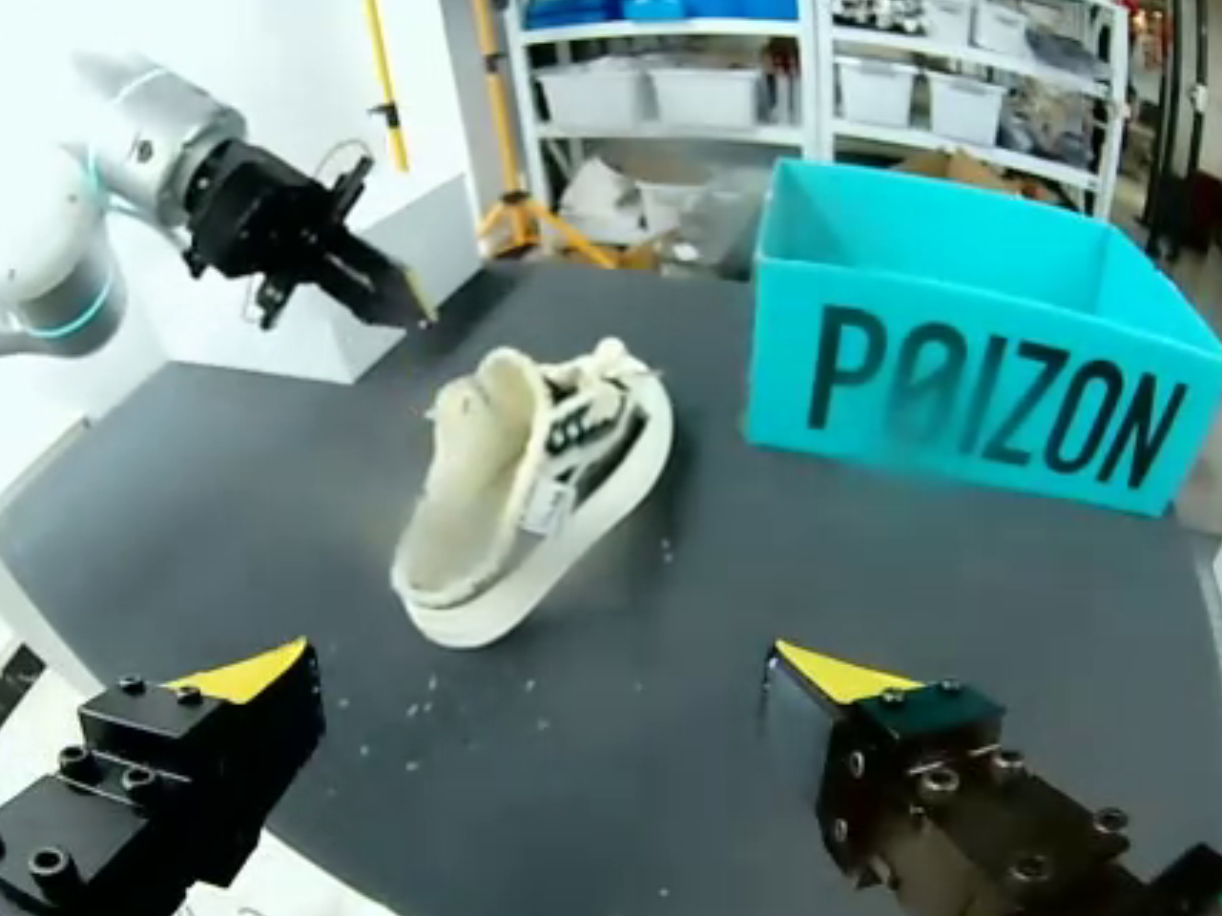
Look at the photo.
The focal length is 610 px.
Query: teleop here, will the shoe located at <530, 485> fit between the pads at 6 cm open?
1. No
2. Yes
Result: 1.
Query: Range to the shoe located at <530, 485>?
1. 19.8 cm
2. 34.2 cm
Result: 2.
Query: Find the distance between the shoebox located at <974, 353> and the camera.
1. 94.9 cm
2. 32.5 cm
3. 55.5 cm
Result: 2.
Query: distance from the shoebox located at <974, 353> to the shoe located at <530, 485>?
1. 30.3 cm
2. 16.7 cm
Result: 1.
